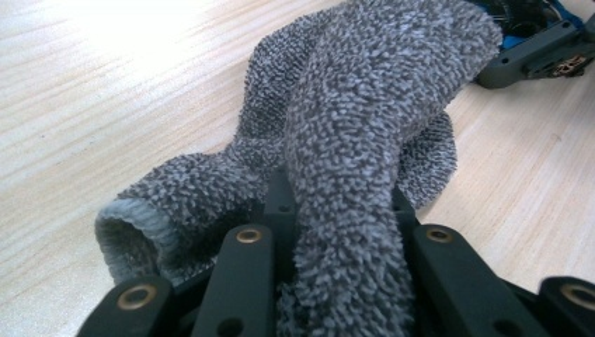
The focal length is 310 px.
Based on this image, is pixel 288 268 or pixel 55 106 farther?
pixel 55 106

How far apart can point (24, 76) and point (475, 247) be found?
0.670 feet

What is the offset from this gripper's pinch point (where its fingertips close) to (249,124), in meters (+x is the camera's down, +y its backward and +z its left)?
(-0.024, -0.001, 0.028)

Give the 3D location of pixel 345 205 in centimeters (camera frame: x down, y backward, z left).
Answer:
(0.8, -6.7, -1.1)

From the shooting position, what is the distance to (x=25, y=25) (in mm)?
140

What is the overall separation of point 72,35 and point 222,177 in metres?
0.119

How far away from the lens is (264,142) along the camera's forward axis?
0.108 meters

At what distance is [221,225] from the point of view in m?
0.089

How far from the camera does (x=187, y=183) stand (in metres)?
0.085

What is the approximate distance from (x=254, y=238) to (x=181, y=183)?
1.11 inches

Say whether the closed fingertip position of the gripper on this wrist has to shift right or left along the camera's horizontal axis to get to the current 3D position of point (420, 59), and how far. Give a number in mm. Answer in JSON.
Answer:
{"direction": "right", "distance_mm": 23}

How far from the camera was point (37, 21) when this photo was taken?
0.468 ft

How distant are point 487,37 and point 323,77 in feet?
0.158

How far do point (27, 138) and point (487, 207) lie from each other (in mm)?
194

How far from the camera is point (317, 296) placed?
0.062m

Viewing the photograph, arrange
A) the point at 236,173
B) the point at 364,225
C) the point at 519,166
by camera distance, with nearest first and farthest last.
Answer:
the point at 364,225, the point at 236,173, the point at 519,166

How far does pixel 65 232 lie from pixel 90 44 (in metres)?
0.091

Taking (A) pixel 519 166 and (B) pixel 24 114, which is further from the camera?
(A) pixel 519 166

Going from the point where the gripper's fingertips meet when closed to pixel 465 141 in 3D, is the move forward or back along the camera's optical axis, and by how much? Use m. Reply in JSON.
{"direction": "forward", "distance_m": 0.041}

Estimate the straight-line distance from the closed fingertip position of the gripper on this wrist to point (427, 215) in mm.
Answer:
46

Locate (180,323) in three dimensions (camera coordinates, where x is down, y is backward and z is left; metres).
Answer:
(0.031, -0.060, 0.023)

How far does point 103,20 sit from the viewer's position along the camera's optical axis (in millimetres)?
150

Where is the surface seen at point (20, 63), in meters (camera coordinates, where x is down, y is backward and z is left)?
(-0.045, -0.131, 0.120)

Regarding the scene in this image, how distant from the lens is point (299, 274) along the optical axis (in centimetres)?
6.9

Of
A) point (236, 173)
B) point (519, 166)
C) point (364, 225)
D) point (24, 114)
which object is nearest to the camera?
point (364, 225)

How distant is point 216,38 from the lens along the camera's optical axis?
0.158 m

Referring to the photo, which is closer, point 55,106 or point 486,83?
point 55,106
